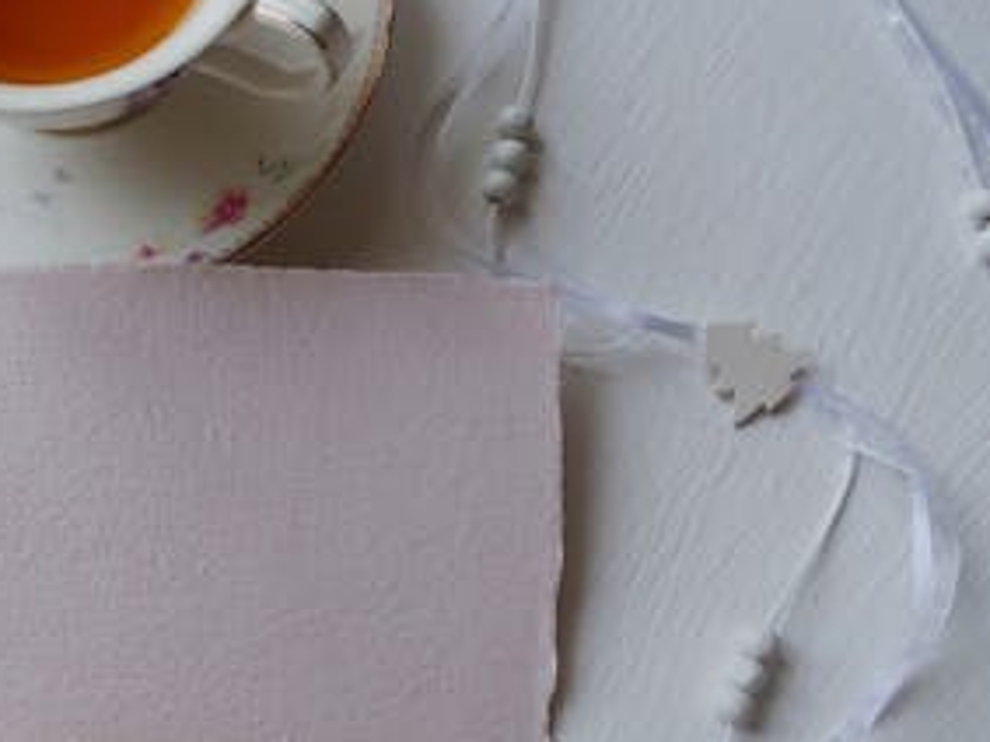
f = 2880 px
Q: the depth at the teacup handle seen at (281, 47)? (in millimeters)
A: Around 584 millimeters.
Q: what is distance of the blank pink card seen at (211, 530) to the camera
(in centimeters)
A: Around 61.8 centimeters.
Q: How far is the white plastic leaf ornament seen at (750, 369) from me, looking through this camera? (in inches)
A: Around 24.2 inches.
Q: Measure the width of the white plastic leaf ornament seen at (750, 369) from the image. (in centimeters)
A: Around 2.2 centimeters.
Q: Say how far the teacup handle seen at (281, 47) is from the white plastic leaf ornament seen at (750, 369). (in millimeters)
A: Around 123 millimeters.
